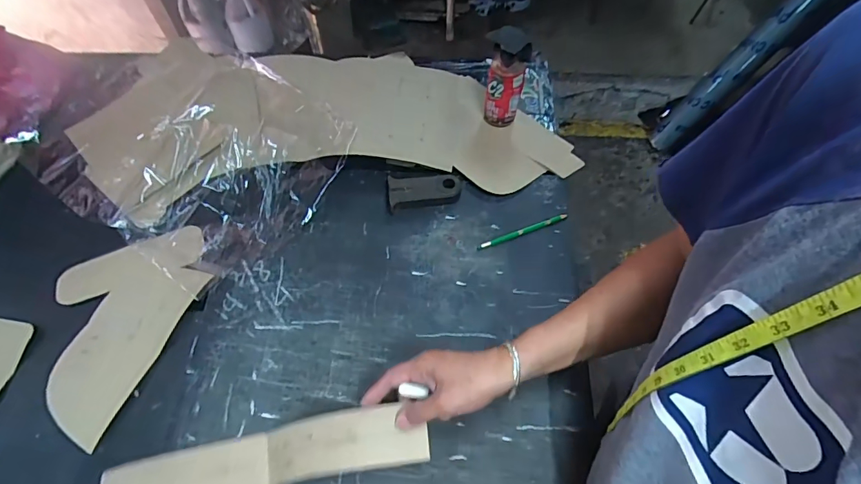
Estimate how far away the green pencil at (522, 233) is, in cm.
64.5
